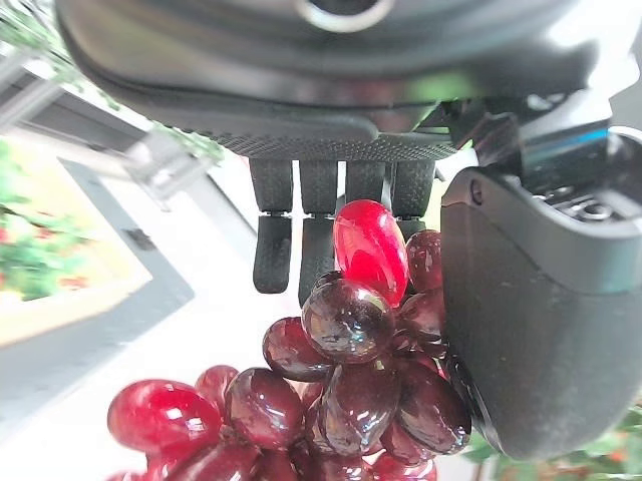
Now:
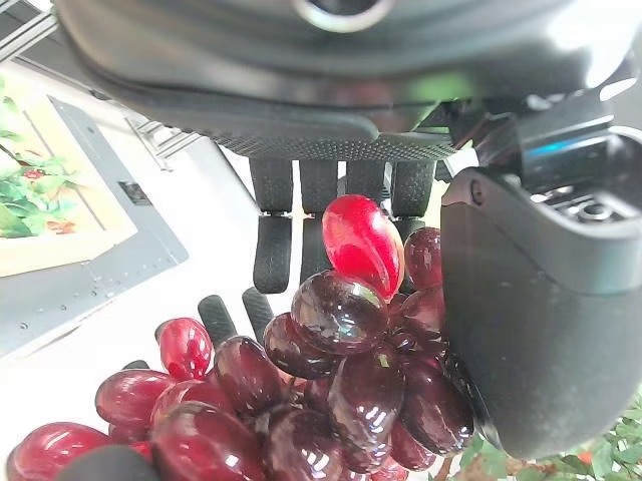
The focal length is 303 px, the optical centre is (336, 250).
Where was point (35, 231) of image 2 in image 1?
[50, 291]
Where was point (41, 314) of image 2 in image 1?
[61, 372]
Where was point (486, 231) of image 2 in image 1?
on the gripper
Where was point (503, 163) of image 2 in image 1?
on the gripper
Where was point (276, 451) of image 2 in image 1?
out of view
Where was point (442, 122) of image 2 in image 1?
on the gripper
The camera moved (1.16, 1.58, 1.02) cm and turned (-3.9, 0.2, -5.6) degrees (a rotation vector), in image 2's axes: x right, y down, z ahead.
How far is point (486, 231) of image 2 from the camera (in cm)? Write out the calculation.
In image 1: it moves with the camera, so can't triangulate
Depth ≈ 5.2 cm
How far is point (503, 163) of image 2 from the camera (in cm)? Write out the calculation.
In image 1: it moves with the camera, so can't triangulate
Depth ≈ 5.0 cm
